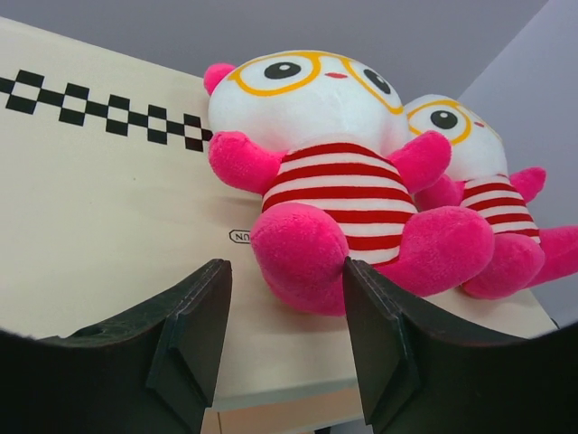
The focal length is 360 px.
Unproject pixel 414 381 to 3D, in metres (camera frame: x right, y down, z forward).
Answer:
(0.025, 0.033, 0.071)

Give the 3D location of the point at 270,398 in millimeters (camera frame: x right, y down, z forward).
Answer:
(-8, 84, 164)

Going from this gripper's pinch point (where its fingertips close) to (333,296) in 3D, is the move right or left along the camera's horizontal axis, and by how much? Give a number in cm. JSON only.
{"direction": "right", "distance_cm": 2.4}

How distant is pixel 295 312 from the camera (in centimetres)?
19.2

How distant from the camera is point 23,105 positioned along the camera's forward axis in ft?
0.640

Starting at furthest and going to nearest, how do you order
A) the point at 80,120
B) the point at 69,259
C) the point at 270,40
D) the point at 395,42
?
the point at 395,42 > the point at 270,40 > the point at 80,120 > the point at 69,259

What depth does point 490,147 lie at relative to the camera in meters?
0.278

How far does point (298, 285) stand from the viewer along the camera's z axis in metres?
0.147

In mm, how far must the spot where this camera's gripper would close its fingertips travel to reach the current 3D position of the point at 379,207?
59

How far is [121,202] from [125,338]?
140 mm

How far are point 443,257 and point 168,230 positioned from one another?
0.138 meters

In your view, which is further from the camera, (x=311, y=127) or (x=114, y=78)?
(x=114, y=78)

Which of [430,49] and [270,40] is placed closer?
[270,40]

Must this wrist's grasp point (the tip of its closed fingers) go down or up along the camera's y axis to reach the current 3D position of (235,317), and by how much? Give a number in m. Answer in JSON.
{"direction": "down", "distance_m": 0.031}

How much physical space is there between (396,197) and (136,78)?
0.202 metres

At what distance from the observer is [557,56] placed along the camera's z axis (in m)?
0.384

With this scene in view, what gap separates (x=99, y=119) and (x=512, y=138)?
0.430 meters

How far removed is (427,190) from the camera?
0.256 meters

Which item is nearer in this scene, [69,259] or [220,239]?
[69,259]

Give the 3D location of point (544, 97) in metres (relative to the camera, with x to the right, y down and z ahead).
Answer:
(0.285, -0.132, 0.390)

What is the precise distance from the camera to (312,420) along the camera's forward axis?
366mm

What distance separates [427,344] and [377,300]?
0.034 metres

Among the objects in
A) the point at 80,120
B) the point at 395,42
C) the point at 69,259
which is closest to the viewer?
the point at 69,259

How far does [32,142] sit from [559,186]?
454 mm

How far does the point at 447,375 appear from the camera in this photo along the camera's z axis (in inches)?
2.21

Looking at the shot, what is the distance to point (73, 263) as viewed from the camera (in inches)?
6.08

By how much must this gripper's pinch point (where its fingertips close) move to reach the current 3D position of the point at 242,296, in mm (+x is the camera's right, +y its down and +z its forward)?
(-20, 23, 35)
